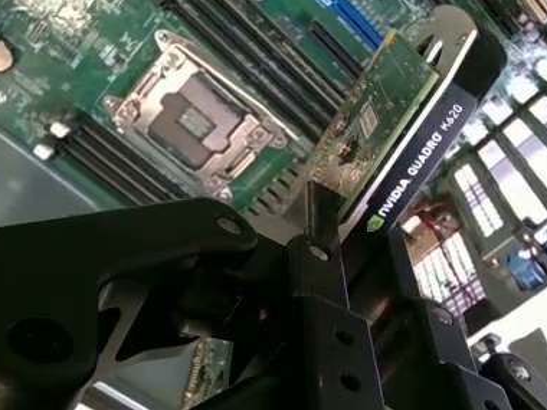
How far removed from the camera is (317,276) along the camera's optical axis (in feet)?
0.353

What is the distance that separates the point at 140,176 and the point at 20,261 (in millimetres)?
318

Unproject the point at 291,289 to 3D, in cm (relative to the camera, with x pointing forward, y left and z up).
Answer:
(10.2, -0.3, -1.5)

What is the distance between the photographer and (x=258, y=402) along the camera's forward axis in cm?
8.1

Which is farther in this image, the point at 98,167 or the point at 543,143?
the point at 98,167

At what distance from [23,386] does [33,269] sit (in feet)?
0.065

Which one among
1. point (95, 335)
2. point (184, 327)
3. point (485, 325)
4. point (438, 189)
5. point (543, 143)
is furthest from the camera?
point (438, 189)

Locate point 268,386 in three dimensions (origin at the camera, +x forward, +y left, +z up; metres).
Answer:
(0.084, 0.001, -0.027)

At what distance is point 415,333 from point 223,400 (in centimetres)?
4.4

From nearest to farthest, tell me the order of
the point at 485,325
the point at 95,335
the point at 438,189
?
the point at 95,335, the point at 485,325, the point at 438,189

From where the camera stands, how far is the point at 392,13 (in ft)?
1.111

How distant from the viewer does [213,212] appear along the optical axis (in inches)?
4.35

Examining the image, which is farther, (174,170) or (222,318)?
(174,170)

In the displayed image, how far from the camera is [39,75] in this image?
1.216ft

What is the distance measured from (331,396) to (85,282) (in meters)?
0.038

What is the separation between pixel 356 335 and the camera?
91 mm

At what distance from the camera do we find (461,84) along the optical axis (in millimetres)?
124

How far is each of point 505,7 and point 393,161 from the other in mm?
251

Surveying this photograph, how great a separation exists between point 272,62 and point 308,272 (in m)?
0.266

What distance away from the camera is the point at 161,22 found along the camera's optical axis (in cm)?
35.1

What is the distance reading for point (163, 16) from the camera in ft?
1.145

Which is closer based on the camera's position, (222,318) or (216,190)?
(222,318)

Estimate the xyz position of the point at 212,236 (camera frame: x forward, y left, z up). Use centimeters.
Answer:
(10.4, 1.1, -0.6)
